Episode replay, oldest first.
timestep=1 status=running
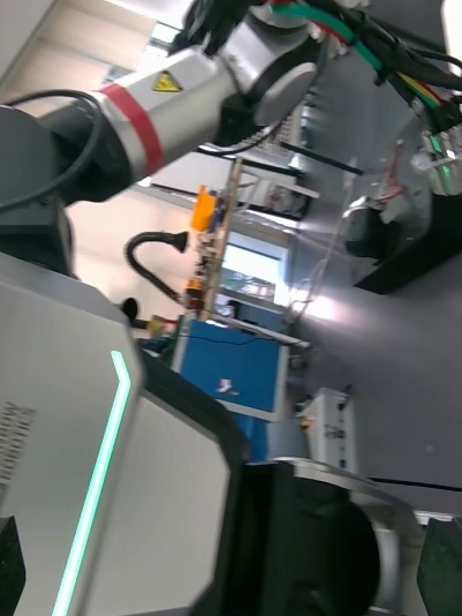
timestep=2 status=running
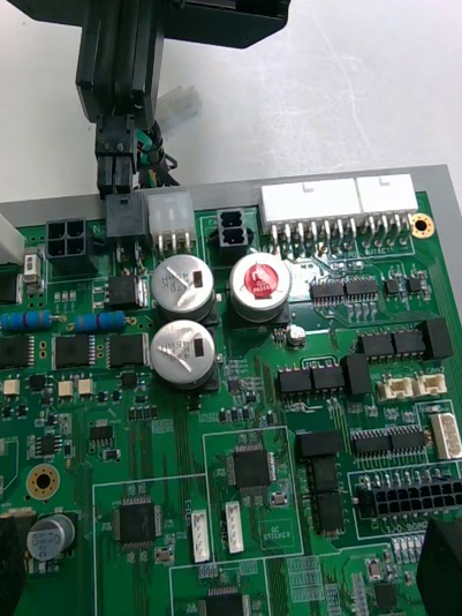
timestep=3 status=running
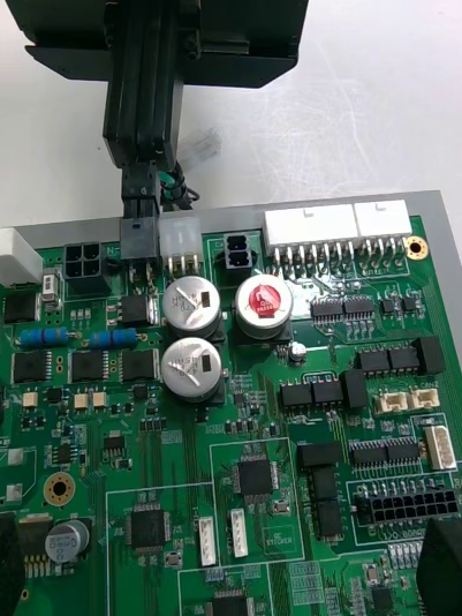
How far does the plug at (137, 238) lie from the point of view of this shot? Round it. Close to 15 cm.
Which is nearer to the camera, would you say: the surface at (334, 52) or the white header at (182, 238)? Should be the white header at (182, 238).
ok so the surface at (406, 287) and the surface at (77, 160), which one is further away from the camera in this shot It's the surface at (77, 160).
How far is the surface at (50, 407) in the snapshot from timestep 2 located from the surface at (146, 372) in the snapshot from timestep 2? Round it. I'd say 3 cm.
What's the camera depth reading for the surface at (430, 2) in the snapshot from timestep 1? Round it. It's 231 cm away.
